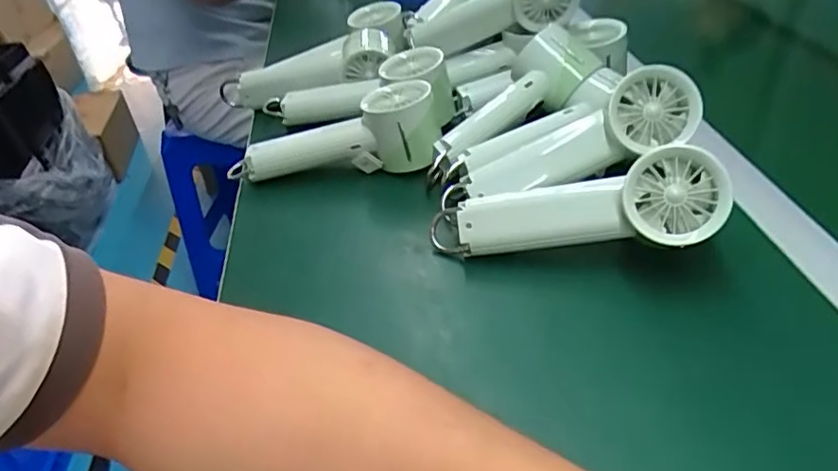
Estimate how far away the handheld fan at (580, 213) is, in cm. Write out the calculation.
Edges: (435, 215), (732, 201)
Physical size ≈ 20.3 cm
Size in the image = √((732 - 435)² + (215 - 201)²) = 297 px
Focal length ≈ 580 px
Distance from the camera = focal length × physical size / size in the image = 580 × 20.3 / 297 = 39.6 cm
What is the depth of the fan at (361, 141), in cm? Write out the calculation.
Edges: (227, 175), (440, 125)
Physical size ≈ 19.6 cm
Size in the image = √((440 - 227)² + (175 - 125)²) = 219 px
Distance from the camera = focal length × physical size / size in the image = 580 × 19.6 / 219 = 51.9 cm
